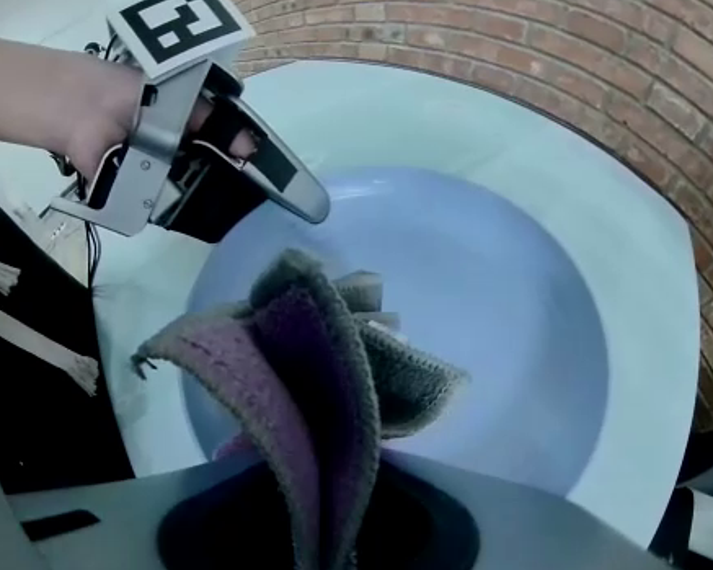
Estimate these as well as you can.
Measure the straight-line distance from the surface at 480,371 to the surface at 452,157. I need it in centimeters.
24.2 centimeters
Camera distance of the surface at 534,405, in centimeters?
11.8 centimeters
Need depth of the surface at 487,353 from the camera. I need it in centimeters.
14.0 centimeters
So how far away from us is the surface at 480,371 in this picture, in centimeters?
13.4 centimeters
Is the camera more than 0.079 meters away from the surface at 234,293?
yes
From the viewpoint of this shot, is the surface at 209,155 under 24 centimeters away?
yes
